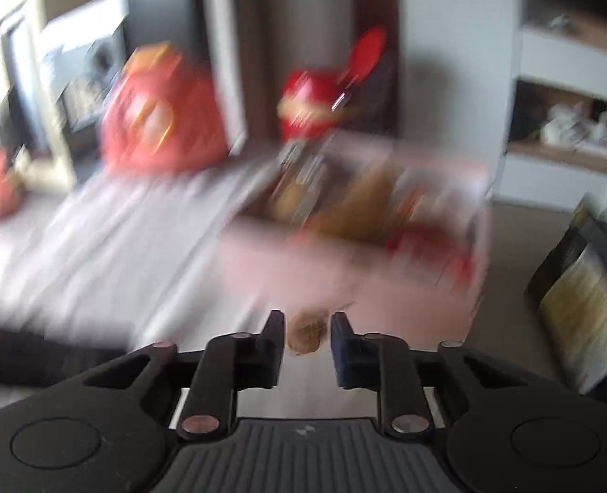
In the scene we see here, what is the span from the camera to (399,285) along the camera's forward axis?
0.723 feet

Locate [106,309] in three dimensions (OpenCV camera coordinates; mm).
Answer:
(-183, 59, 292)

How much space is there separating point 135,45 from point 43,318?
46.27 inches

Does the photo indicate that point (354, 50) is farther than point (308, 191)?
Yes

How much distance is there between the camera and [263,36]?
1.149m

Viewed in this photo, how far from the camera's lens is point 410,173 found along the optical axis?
370 mm

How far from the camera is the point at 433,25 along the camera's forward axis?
1.085 m

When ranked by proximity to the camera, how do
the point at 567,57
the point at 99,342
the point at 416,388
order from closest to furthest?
the point at 416,388
the point at 99,342
the point at 567,57

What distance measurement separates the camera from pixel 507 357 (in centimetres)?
36.0

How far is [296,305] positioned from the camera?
27.5 cm

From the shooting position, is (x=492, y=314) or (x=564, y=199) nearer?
(x=492, y=314)

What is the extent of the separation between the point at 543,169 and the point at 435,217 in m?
1.340

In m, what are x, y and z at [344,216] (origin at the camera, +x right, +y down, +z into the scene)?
(0.033, -0.024, 0.285)

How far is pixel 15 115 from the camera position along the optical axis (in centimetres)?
153.5

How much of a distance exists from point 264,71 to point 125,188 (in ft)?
3.045

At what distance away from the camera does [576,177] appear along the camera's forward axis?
119.9 cm

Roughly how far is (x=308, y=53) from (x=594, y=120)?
1429 mm
